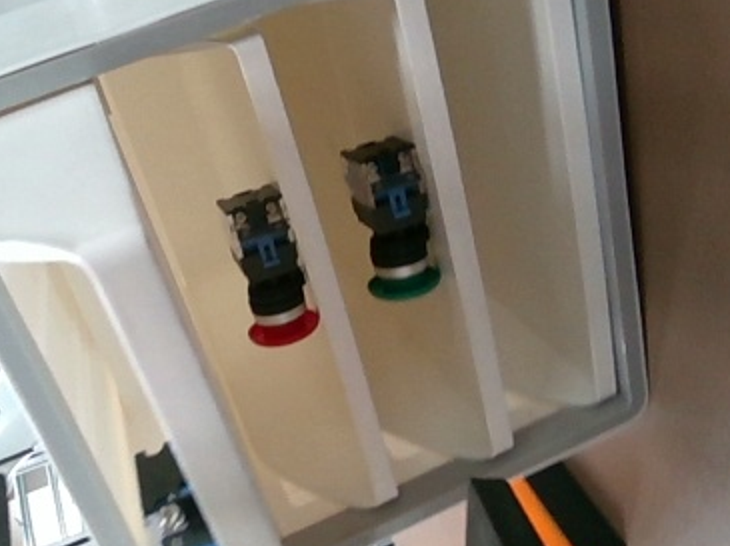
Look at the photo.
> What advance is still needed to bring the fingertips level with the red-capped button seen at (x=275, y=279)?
roughly 231 millimeters
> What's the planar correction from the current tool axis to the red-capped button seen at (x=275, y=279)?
right 4 millimeters and up 16 millimeters
